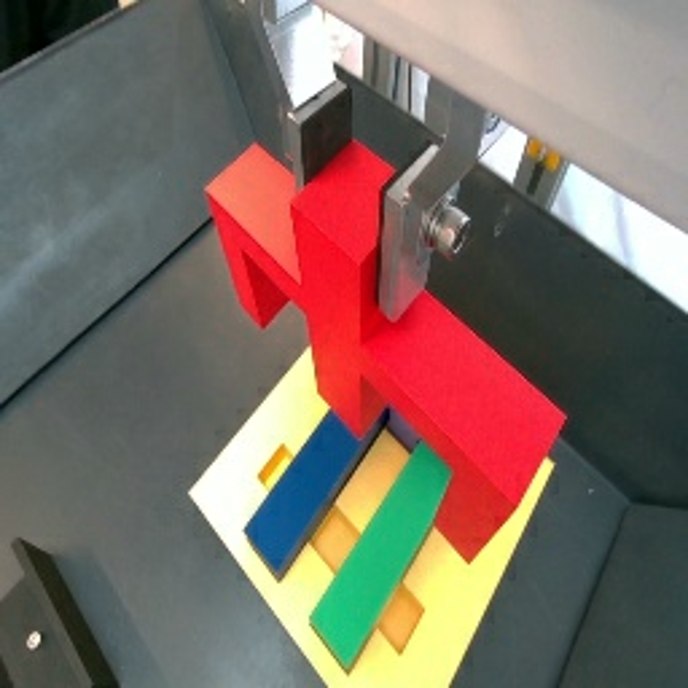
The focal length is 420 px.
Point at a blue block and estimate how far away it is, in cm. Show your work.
Location: (294, 506)
Edges: (288, 469), (332, 499)
Apparent size = sqrt((332 - 288)^2 + (499 - 469)^2) = 53 px
Real size: about 4.0 cm
Depth = focal length * real size / apparent size = 420 * 4.0 / 53 = 31.7 cm
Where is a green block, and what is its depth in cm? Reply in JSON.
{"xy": [391, 544], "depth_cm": 20.4}
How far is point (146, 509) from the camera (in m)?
0.41
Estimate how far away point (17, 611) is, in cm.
36.3
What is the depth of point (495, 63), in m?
0.07
